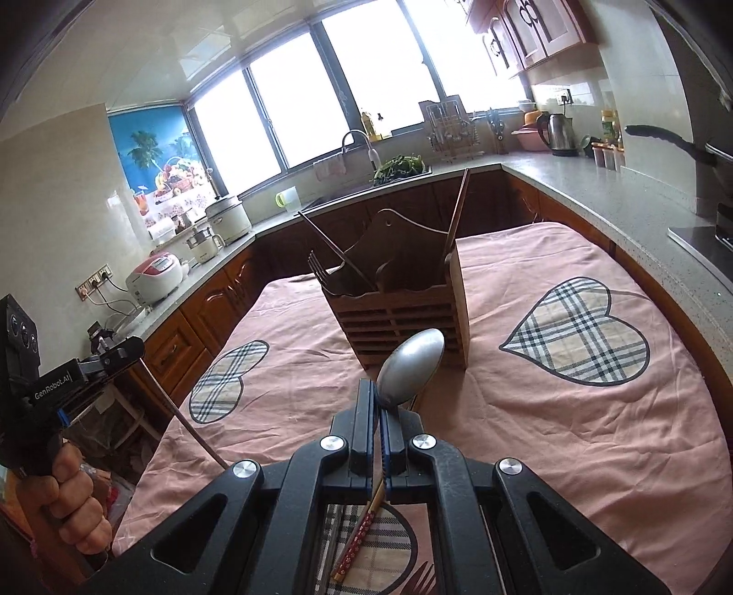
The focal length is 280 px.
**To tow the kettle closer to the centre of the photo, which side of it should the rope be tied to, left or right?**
left

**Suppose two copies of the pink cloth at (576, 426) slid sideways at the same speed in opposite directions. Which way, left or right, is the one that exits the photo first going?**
right

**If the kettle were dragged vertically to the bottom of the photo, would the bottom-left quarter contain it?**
no

